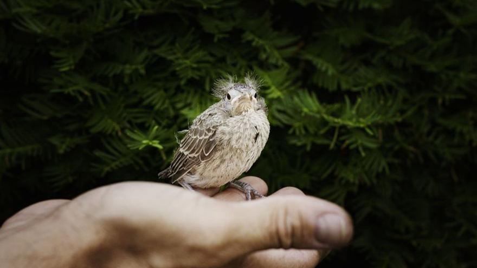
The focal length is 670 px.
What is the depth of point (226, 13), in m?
0.424
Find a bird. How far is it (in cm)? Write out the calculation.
Position in the image: (223, 138)
Edge pixels: (191, 189), (258, 81)
Span in pixels = sqrt((258 - 191)^2 + (189 - 81)^2) = 127 px
Physical span: about 7.0 cm
Distance from the camera = focal length * physical span / span in pixels = 670 * 7.0 / 127 = 36.9 cm
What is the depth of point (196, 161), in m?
0.379
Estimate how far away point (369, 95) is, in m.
0.443
